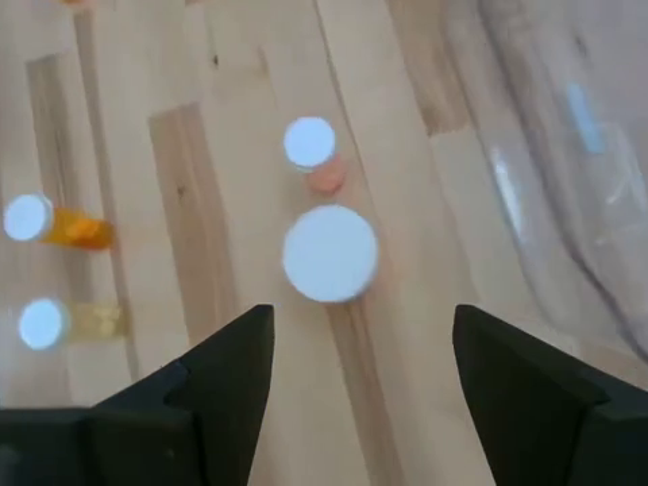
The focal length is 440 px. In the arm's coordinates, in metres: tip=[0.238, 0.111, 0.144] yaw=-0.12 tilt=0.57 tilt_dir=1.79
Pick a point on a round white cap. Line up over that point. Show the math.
Round white cap: pixel (308, 139)
Spot straight below the gripper: (390, 322)
Offset right in the picture ~ -0.035 m
Offset up in the picture ~ 0.091 m
Picture right, in the arm's axes = (cos(yaw), sin(yaw)) = (cos(-0.12), sin(-0.12)) = (0.993, -0.120)
Picture up, in the arm's axes = (-sin(yaw), cos(yaw)) = (0.120, 0.993)
Move = offset right * picture right + offset up * picture up = -0.035 * (0.993, -0.120) + 0.091 * (0.120, 0.993) = (-0.024, 0.095) m
Goal = tip + move = (0.238, 0.111) + (-0.024, 0.095) = (0.214, 0.206) m
Length of the move = sqrt((-0.024)**2 + 0.095**2) = 0.098 m
Already lined up (within 0.02 m)? 0.098 >= 0.02, so no
